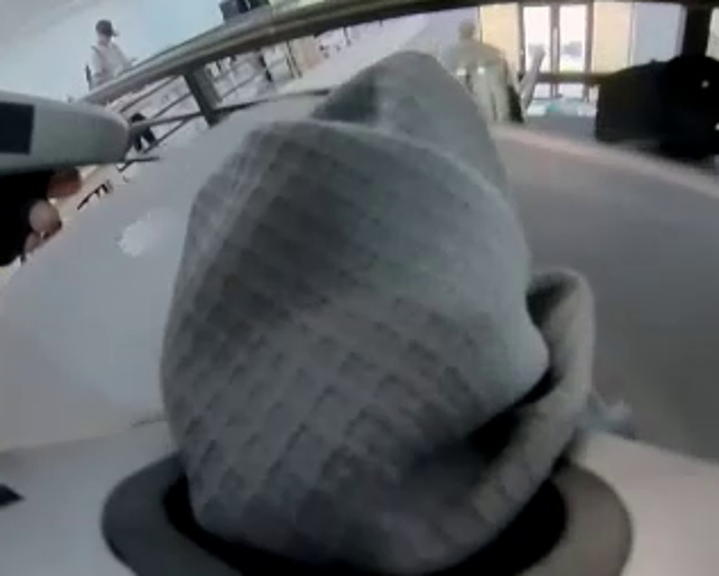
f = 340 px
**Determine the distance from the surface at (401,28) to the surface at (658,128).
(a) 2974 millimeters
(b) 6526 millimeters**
(b) 6526 millimeters

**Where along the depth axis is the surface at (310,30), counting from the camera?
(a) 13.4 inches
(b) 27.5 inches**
(b) 27.5 inches

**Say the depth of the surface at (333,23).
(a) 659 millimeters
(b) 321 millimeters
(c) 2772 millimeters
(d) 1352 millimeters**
(a) 659 millimeters

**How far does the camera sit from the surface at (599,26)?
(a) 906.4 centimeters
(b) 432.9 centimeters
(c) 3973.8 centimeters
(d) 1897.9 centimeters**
(b) 432.9 centimeters

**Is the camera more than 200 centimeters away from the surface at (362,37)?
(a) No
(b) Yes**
(b) Yes

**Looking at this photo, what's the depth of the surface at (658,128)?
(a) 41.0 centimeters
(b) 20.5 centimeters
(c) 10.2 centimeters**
(a) 41.0 centimeters

